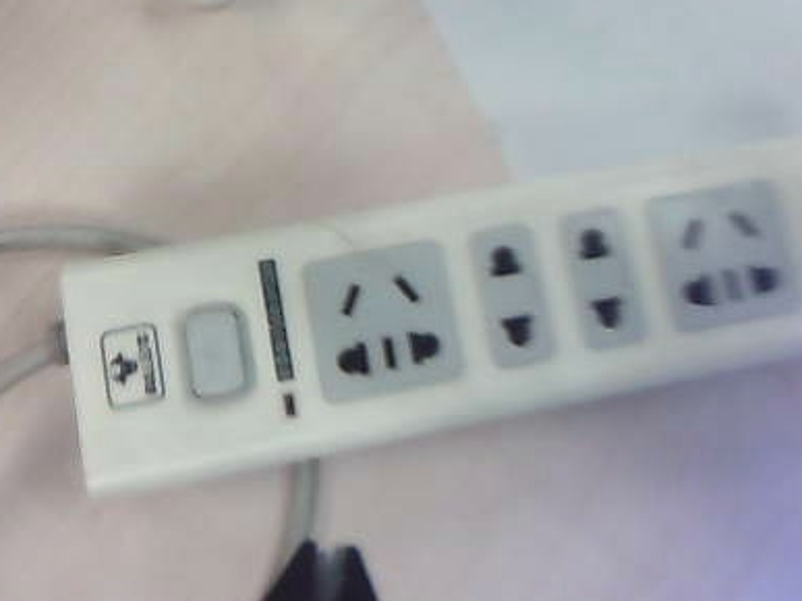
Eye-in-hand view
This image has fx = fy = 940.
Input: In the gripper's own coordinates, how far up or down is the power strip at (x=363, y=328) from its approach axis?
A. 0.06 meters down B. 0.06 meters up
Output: A.
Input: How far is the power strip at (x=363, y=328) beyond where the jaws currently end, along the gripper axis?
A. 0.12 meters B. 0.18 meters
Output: A.
